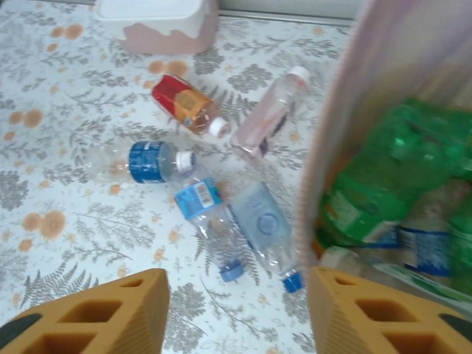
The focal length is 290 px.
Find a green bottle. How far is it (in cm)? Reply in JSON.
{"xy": [410, 154], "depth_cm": 19.4}
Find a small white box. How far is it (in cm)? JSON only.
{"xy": [146, 26], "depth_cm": 47.1}
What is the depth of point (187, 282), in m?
0.415
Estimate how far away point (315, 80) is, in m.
0.473
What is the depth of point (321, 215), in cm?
26.0
